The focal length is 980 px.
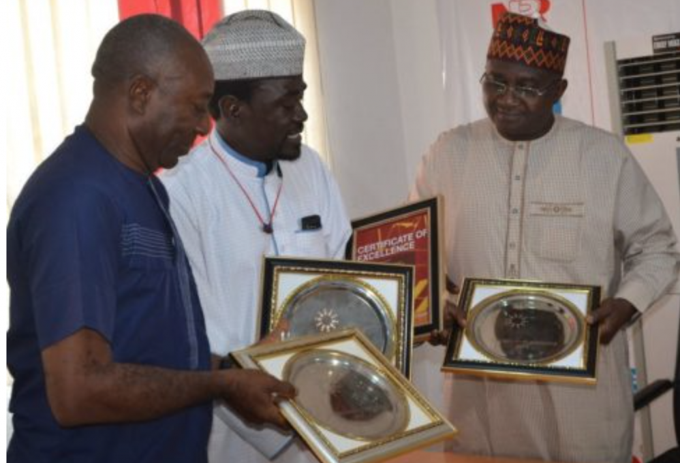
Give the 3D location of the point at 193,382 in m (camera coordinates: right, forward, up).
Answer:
(-0.30, 2.04, -0.31)

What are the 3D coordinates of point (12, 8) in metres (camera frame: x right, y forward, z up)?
(-1.18, 3.56, 0.81)

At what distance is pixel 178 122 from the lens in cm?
212

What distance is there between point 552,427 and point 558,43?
1337 mm

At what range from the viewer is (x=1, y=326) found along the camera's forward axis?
1.65 meters

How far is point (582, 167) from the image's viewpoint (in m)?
3.46

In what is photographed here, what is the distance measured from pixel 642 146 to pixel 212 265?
2932 mm

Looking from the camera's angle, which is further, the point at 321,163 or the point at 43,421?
the point at 321,163

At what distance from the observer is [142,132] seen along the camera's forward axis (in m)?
2.09

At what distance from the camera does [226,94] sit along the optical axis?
9.18ft

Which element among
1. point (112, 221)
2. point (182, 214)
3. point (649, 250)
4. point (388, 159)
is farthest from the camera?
point (388, 159)

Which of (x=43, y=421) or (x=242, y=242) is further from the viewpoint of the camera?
(x=242, y=242)

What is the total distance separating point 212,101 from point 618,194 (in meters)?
1.48

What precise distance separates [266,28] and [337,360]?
0.99 m

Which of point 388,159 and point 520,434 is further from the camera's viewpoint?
point 388,159

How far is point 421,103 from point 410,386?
383 cm

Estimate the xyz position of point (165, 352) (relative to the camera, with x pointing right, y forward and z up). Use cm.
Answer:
(-38, 212, -26)

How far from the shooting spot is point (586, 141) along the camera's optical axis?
11.5 feet

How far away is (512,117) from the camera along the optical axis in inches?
133

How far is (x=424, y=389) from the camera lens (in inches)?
232

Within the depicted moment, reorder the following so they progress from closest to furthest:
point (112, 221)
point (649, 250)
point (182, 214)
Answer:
point (112, 221), point (182, 214), point (649, 250)

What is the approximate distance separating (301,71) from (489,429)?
148cm

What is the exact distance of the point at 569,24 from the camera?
5.23m
